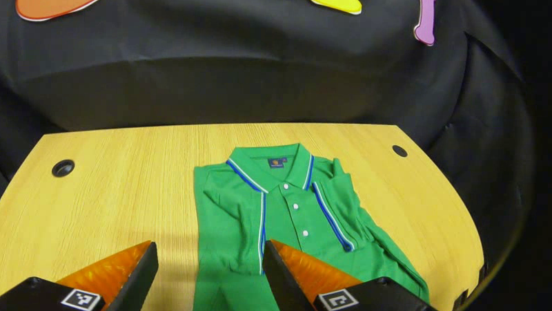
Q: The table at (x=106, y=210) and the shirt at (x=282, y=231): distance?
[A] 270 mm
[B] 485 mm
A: A
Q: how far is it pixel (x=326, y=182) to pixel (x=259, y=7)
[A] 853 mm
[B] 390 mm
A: B
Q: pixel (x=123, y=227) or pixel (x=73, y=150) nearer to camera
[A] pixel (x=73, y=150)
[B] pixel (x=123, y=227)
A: B
